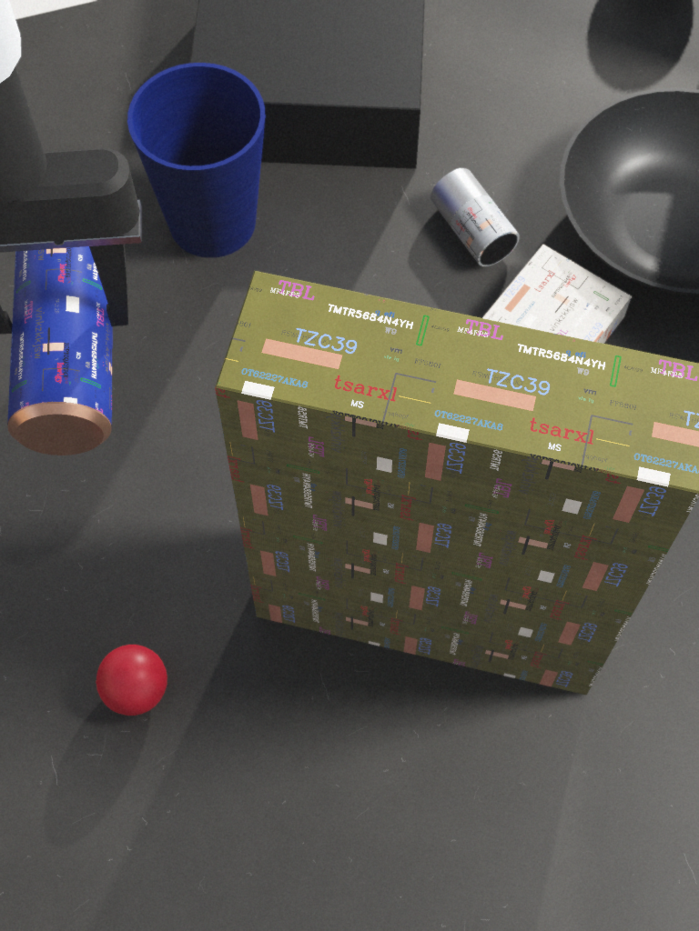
Q1. With the spot at pixel (x=106, y=275) as zero, what's the depth of the cup at pixel (x=196, y=135)? Round it.
A1. 21cm

Q2. Camera-to-spot at pixel (x=511, y=740) range? Round it.
A2. 76cm

Q3. From the viewpoint of this shot, is the can at pixel (x=59, y=353) under 100cm away?
A3. yes

Q4. Does the spot at pixel (x=490, y=254) or the spot at pixel (x=301, y=609) sit farther from the camera?
A4. the spot at pixel (x=490, y=254)

